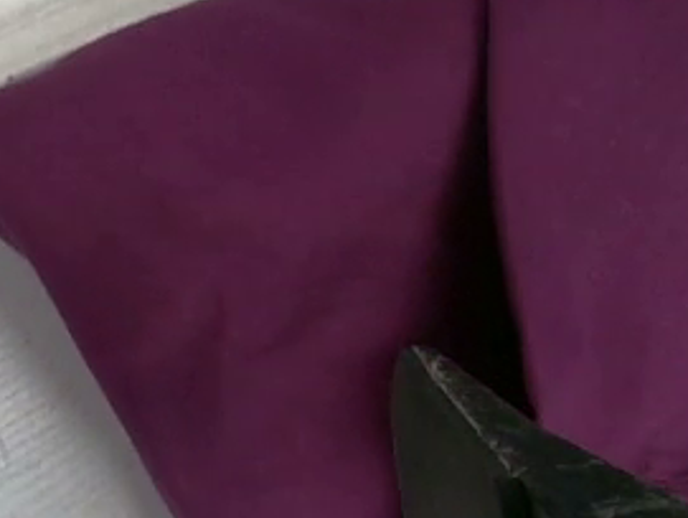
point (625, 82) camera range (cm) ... 23.3
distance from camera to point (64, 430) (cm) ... 23.7
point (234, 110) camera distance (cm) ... 19.4
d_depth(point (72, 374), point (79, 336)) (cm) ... 5.6
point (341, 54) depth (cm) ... 20.3
